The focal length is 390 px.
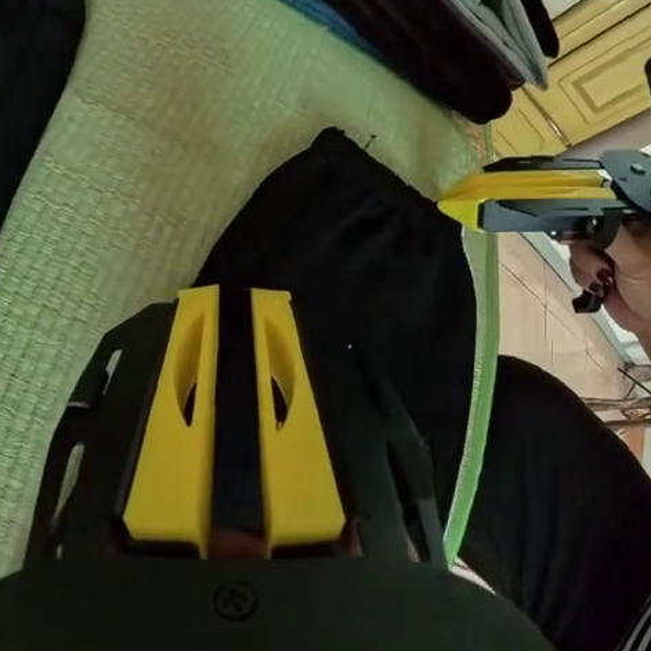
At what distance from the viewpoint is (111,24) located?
0.591ft

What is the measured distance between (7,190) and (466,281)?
0.298m

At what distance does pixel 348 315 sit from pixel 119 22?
244 mm

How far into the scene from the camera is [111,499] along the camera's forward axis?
6.0 cm

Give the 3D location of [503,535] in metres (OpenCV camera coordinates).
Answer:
(0.157, 0.173, 0.290)

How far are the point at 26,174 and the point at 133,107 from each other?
75mm

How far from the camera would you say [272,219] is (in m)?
0.208

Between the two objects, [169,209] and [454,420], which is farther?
[454,420]

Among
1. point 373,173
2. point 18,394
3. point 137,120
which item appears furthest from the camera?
point 373,173

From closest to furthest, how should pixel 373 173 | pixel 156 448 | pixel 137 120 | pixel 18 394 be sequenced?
pixel 156 448 < pixel 18 394 < pixel 137 120 < pixel 373 173

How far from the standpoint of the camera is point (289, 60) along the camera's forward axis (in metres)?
0.262

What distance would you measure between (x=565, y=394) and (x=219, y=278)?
0.328 meters

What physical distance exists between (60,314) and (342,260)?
0.500ft

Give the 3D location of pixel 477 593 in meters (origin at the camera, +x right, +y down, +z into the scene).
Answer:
(0.027, 0.043, 0.054)

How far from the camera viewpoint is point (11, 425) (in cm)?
12.6

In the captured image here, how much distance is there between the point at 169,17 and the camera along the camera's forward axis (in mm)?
207

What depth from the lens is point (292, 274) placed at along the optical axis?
0.204 meters

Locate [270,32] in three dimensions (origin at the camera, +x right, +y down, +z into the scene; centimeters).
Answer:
(-3.3, -23.5, 25.8)

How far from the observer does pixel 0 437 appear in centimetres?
12.2

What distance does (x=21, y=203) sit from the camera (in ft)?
0.458

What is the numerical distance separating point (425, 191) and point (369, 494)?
291mm

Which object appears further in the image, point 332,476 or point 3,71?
point 3,71

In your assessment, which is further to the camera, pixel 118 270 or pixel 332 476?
pixel 118 270
